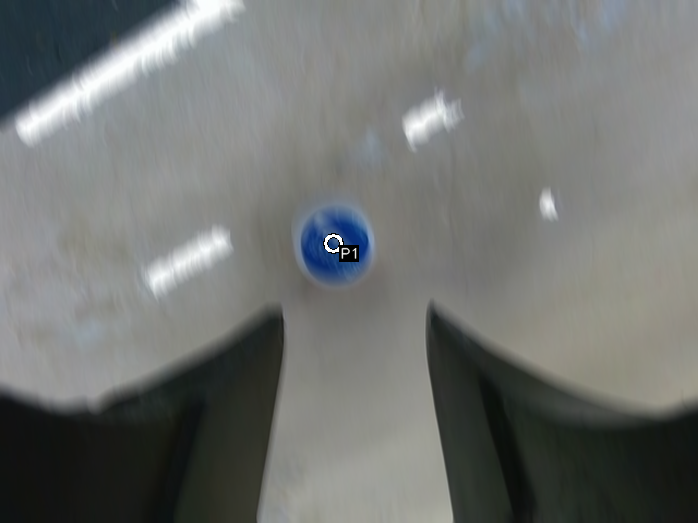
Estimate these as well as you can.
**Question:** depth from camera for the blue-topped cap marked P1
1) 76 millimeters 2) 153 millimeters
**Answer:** 2

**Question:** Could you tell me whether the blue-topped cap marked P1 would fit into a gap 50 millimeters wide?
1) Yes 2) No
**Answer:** 1

